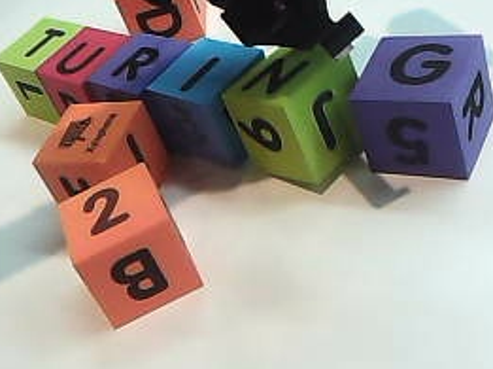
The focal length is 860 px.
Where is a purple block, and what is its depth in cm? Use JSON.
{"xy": [422, 103], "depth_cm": 39.4}
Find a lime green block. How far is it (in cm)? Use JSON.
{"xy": [19, 61], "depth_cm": 57.5}
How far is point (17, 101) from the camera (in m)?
0.61
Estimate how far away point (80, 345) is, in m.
0.43
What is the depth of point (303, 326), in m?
0.39
